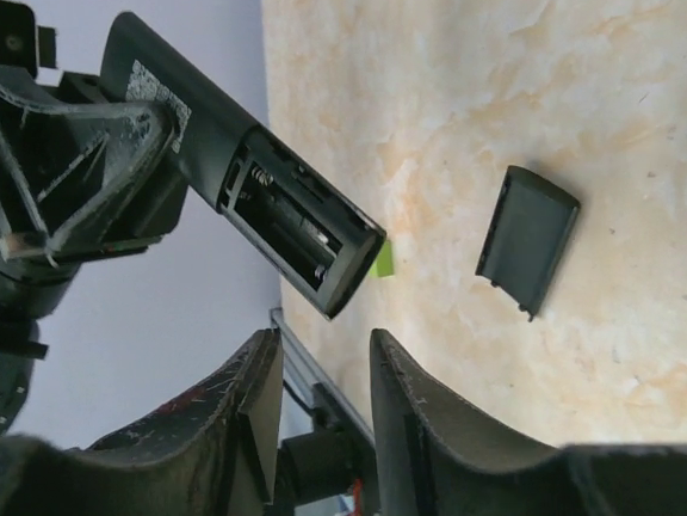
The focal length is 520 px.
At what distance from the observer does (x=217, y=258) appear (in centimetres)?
72.0

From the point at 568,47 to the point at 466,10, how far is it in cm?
7.4

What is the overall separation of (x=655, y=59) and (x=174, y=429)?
0.610 ft

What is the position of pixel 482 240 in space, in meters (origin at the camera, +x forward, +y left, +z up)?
(0.275, -0.074, 0.009)

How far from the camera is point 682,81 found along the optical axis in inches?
6.53

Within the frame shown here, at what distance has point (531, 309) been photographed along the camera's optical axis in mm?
242

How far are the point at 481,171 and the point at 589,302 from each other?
3.50 inches

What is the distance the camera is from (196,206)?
0.69 metres

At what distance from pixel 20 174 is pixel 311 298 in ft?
0.50

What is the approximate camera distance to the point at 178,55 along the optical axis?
0.20m

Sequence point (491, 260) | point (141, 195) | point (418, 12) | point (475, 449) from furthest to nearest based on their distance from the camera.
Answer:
point (418, 12)
point (491, 260)
point (141, 195)
point (475, 449)

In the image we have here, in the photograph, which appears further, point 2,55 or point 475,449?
point 2,55

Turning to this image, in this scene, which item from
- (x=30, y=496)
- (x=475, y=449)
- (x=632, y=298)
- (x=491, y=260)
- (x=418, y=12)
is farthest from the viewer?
(x=418, y=12)

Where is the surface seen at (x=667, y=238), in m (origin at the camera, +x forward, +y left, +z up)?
(0.177, -0.111, 0.007)

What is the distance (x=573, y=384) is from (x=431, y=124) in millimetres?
163

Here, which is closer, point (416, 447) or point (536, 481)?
point (536, 481)

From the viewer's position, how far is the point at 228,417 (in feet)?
0.27

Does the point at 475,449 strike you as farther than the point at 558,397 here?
No

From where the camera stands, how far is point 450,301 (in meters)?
0.31

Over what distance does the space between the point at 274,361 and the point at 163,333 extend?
0.65 m

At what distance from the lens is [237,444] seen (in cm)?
7.4

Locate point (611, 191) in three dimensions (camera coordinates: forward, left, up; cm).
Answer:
(19.6, -10.1, 2.5)

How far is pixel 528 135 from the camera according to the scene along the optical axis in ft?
0.76
